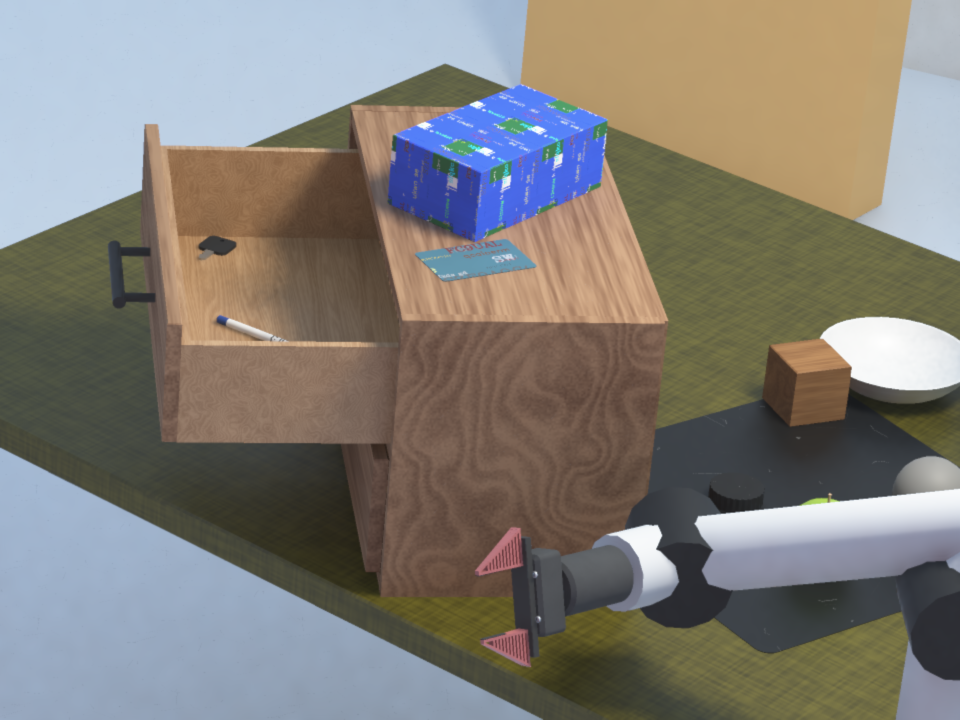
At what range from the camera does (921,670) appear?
2569 mm

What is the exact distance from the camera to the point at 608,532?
2.83 metres

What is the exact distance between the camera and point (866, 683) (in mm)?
2778

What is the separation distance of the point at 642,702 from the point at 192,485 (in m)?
0.47

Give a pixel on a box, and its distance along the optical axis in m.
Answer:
(496,162), 2.842 m

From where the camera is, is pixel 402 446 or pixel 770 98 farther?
pixel 770 98

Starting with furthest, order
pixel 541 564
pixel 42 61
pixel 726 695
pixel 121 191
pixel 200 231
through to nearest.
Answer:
pixel 42 61, pixel 121 191, pixel 200 231, pixel 726 695, pixel 541 564

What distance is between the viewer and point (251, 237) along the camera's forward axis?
10.159 ft

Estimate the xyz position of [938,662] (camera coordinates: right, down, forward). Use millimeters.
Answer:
(335, 221, 2539)

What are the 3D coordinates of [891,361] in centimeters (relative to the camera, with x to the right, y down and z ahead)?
(38.8, 0.1, 327.0)

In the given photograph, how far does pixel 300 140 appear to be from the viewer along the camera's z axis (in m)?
3.62

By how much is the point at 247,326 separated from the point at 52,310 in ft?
1.21

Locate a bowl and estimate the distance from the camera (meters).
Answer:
(897, 358), 3.272 meters

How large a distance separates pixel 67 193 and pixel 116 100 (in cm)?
34.2

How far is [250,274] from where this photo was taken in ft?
9.95

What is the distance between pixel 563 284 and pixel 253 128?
2.46 meters

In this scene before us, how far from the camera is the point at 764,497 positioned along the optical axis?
3.03m

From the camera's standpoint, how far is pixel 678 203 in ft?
11.67

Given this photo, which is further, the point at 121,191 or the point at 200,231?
the point at 121,191
